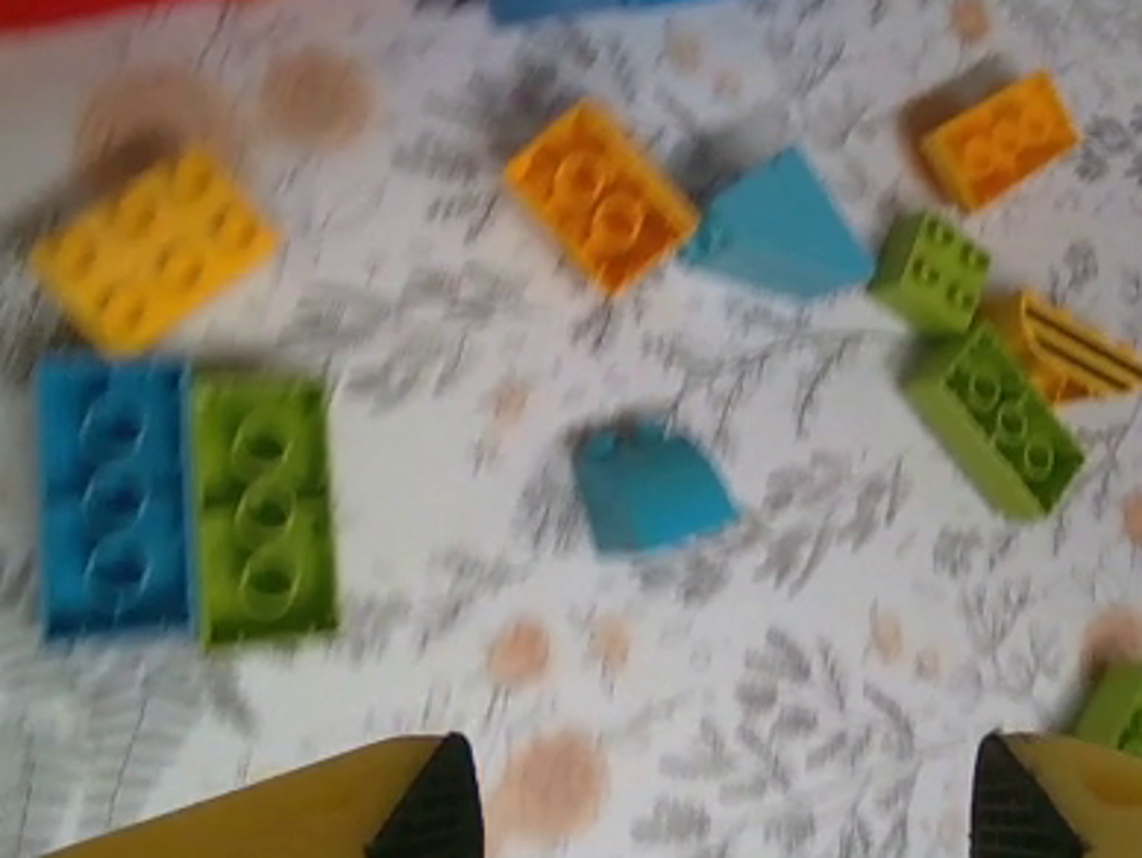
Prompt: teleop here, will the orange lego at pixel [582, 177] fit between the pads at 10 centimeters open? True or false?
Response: True.

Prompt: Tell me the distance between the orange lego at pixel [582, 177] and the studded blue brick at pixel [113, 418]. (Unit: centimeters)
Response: They're about 13.7 centimeters apart.

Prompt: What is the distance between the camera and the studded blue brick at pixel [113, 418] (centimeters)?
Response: Roughly 25.9 centimeters.

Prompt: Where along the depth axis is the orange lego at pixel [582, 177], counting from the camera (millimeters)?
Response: Estimated at 325 millimeters.

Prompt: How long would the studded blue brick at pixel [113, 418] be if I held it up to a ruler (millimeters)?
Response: 60 millimeters, roughly.

